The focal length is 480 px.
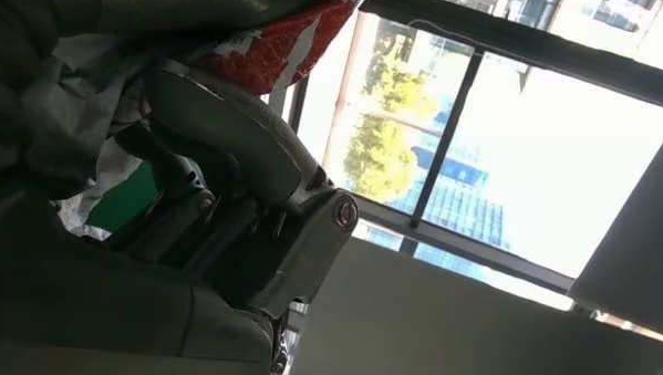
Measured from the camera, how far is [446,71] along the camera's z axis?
180.5 cm

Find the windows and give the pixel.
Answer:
[535,126]

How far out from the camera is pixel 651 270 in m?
1.608

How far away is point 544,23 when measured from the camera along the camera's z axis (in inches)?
62.18

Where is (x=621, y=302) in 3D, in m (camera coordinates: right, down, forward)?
(1.051, 0.417, 1.704)

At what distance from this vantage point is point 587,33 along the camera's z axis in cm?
153.5

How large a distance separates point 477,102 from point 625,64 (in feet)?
1.656

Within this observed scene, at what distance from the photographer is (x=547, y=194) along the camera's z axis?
1.881m

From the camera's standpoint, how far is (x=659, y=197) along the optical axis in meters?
1.487

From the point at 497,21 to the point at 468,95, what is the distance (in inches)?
12.18

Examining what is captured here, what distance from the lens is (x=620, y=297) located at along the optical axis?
66.81 inches

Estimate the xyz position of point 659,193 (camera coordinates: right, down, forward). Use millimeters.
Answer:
(1038, 17, 1480)

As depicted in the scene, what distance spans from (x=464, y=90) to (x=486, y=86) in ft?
0.268

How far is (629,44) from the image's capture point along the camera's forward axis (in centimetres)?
149.7

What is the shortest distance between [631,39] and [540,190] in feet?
2.107
